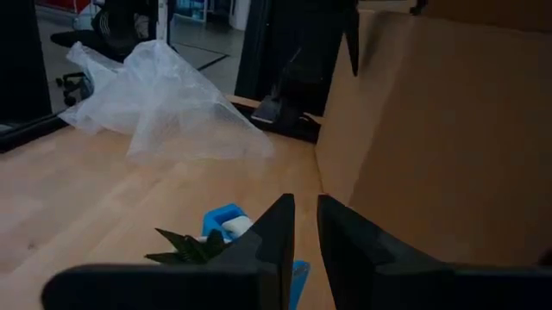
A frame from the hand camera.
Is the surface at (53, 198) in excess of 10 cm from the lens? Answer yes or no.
yes
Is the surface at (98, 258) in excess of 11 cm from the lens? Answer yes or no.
yes
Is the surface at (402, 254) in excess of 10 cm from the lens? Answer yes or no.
no
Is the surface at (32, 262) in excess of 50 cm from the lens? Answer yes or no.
no
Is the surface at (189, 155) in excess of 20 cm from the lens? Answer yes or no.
yes
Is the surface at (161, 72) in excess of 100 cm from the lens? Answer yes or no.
no
